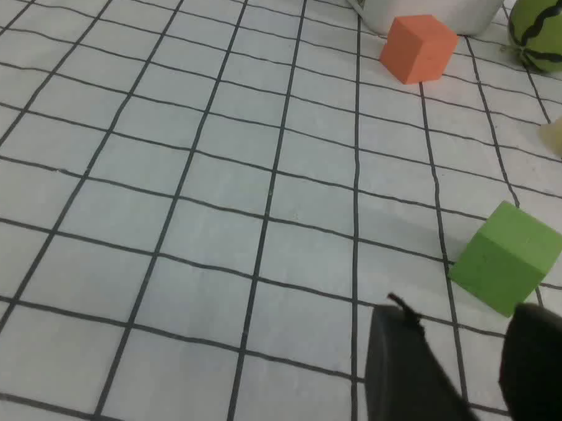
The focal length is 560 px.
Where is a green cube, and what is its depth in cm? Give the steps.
Position in the image: (509, 257)
Endpoints: (479, 299), (535, 218)
Apparent size = √((535 − 479)² + (299 − 218)²) = 98 px
Real size ≈ 4.7 cm
Depth = focal length × real size / apparent size = 560 × 4.7 / 98 = 26.9 cm
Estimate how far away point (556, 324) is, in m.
0.10
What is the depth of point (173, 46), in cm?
39.9
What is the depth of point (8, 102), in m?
0.32
